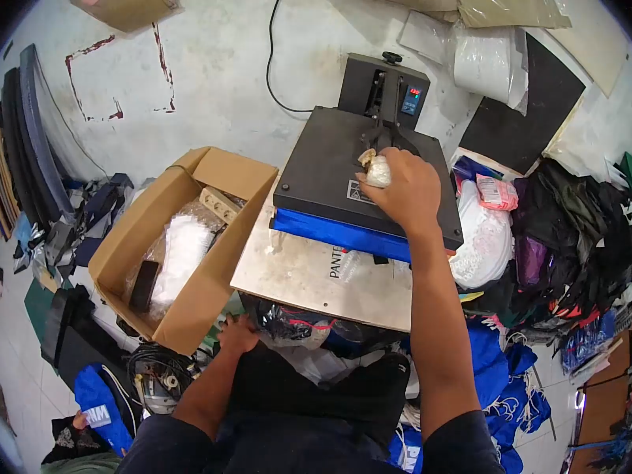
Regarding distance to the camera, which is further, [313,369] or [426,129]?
[313,369]

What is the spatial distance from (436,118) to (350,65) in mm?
428

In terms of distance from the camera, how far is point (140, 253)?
65.9cm

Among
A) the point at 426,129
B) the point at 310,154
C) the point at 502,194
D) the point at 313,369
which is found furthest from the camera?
the point at 313,369

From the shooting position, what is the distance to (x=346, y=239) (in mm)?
456

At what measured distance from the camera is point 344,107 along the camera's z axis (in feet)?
2.313

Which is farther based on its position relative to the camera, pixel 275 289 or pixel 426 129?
pixel 426 129

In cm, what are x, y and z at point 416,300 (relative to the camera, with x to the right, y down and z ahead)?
(14.4, 9.0, 32.0)

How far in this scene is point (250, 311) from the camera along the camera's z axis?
672 mm

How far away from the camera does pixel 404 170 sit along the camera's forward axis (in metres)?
0.313

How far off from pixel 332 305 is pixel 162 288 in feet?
1.701

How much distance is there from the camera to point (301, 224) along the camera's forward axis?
1.502 ft

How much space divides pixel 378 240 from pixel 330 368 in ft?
2.588

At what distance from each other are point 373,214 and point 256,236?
30.0 cm

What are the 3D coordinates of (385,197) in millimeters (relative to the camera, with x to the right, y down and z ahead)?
(102, -58, 344)

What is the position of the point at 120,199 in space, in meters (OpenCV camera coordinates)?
(-1.625, -0.337, 1.533)

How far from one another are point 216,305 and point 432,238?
0.525m

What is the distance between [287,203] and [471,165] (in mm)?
821

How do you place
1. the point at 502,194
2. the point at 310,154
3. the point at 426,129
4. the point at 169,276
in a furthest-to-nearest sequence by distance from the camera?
1. the point at 426,129
2. the point at 502,194
3. the point at 169,276
4. the point at 310,154

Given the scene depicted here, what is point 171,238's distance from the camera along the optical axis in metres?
0.718

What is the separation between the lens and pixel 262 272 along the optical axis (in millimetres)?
545

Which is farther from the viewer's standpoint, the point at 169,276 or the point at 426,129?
the point at 426,129

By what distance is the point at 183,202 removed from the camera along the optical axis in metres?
0.766
